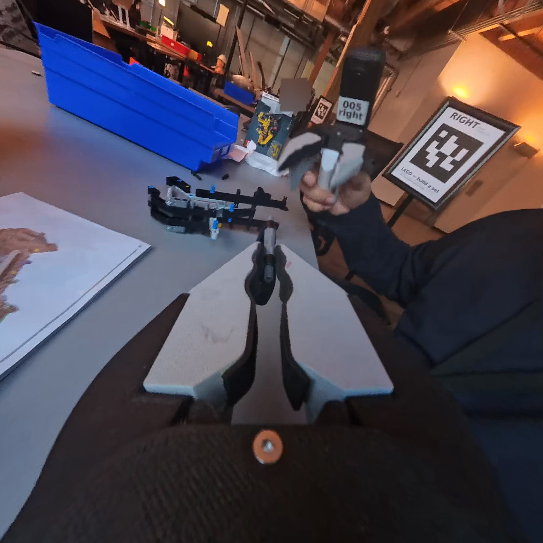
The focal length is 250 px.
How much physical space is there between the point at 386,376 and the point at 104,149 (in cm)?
47.7

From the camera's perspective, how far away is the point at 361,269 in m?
0.50

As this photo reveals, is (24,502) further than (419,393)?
Yes

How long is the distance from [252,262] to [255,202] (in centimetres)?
23.8

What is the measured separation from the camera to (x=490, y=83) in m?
4.18

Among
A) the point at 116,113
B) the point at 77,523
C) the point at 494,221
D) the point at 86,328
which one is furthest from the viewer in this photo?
the point at 116,113

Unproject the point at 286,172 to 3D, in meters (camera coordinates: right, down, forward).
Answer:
(0.045, -0.295, 0.749)

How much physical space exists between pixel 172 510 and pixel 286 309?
58 mm

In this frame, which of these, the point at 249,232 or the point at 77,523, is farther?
the point at 249,232

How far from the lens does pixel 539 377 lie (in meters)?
0.20

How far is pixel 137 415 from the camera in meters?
0.06

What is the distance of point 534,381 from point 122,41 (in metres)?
4.23

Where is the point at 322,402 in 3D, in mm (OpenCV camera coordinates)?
(14, 35, 68)

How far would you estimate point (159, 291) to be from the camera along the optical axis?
219 millimetres

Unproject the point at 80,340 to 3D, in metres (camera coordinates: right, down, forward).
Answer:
(-0.121, 0.044, 0.161)

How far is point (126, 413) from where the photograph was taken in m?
0.06

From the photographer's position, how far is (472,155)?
32.45 inches

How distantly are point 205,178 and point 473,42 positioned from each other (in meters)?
6.22

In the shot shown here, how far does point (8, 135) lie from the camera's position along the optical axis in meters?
0.30

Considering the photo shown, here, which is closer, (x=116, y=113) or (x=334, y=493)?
(x=334, y=493)

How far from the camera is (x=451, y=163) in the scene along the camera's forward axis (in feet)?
2.81

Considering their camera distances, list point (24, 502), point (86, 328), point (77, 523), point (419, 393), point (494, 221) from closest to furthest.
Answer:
point (77, 523), point (419, 393), point (24, 502), point (86, 328), point (494, 221)

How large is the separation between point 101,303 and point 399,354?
19.8cm
